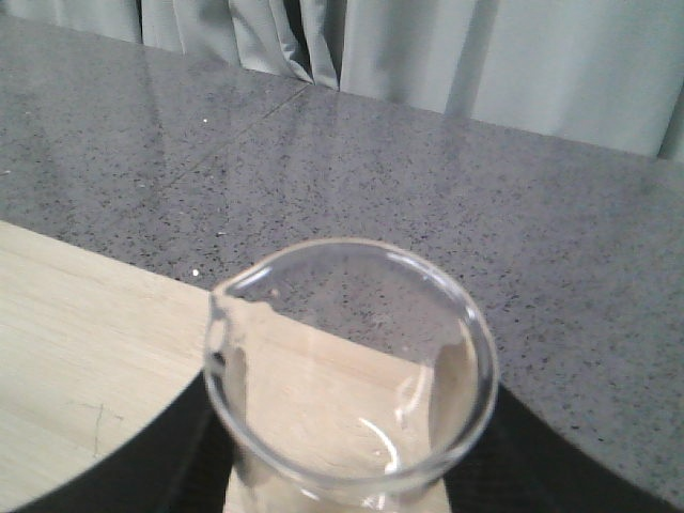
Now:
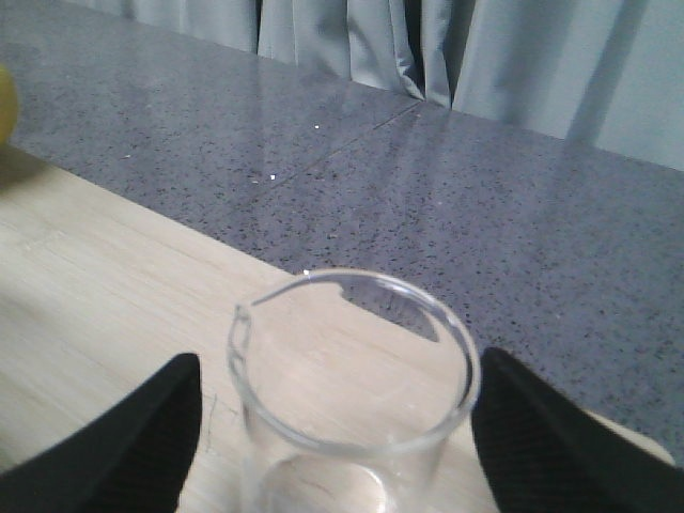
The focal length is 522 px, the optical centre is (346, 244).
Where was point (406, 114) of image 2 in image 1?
[295, 99]
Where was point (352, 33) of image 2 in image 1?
[235, 18]
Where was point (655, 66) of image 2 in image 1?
[515, 39]
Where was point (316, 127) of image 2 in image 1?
[205, 121]
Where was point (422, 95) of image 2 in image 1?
[310, 78]
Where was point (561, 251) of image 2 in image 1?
[431, 224]
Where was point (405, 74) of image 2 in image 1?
[291, 58]
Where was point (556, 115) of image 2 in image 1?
[435, 90]
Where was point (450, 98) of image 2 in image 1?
[337, 80]
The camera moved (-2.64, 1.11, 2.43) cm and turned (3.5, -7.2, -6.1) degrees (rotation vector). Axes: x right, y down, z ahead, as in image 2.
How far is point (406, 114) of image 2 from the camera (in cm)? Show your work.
Match in image 1: (295, 99)
Lens distortion: small
Without the rotation = (295, 99) rotated by (-3.5, 7.2, 6.1) degrees = (375, 132)
Parallax in x = 375 − 406 = -31 px
Pixels from centre = 375 − 346 = 29 px
Depth = (focal length × move right − pixels from centre × move ahead) ÷ parallax = (522 × (-2.64) − 29 × 2.43) ÷ (-31) = (-1378.08 − 70.47) ÷ (-31) = -1448.55 ÷ (-31) = 46.7 cm
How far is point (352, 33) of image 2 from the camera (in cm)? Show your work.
Match in image 1: (235, 18)
Lens distortion: small
Without the rotation = (235, 18) rotated by (-3.5, 7.2, 6.1) degrees = (326, 51)
Parallax in x = 326 − 352 = -26 px
Pixels from centre = 326 − 346 = -20 px
Depth = (focal length × move right − pixels from centre × move ahead) ÷ parallax = (522 × (-2.64) − (-20) × 2.43) ÷ (-26) = (-1378.08 − (-48.6)) ÷ (-26) = -1329.48 ÷ (-26) = 51.1 cm
